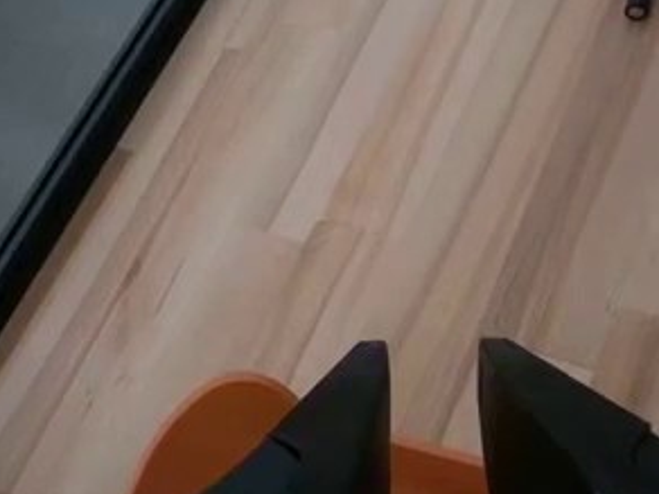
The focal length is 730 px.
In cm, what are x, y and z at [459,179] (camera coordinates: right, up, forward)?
(5.6, 2.9, 31.4)

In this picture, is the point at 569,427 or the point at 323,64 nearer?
the point at 569,427

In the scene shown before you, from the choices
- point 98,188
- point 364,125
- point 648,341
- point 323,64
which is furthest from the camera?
point 98,188

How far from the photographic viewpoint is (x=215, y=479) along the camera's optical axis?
0.231 m

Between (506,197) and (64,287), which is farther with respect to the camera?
(64,287)

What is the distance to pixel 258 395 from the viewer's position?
22.0cm

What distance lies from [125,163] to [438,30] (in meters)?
0.189

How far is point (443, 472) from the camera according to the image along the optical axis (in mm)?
229

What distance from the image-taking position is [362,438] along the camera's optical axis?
0.073 m

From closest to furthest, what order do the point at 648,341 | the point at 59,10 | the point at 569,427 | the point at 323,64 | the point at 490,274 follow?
1. the point at 569,427
2. the point at 648,341
3. the point at 490,274
4. the point at 323,64
5. the point at 59,10

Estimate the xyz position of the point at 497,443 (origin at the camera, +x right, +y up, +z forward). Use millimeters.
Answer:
(21, -25, 91)

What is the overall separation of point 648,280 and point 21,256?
1.029 feet

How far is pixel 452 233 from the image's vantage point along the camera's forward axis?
0.302 metres

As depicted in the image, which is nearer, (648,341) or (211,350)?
(648,341)

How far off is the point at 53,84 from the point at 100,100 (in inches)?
71.15

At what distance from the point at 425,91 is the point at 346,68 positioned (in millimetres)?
51

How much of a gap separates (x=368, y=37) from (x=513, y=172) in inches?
4.84

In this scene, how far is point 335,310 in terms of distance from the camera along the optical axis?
1.017ft

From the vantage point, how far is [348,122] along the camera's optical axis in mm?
357

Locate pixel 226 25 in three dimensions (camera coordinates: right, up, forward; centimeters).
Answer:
(-6.0, 13.1, 43.6)

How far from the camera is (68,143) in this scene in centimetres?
41.7

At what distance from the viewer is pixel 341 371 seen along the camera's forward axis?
3.69 inches
